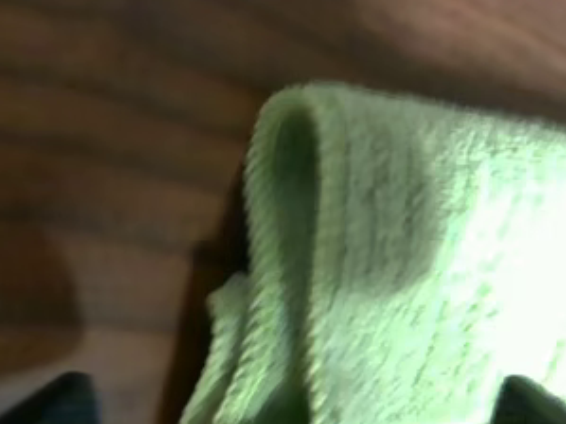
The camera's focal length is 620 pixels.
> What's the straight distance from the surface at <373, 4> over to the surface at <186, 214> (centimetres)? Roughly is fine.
~6 cm
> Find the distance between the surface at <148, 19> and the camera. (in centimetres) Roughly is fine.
~10 cm
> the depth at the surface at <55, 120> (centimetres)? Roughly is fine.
~10 cm
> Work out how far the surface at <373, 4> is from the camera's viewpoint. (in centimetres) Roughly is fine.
~13 cm
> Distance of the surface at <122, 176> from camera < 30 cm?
Yes
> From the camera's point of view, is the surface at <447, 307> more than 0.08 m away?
Yes
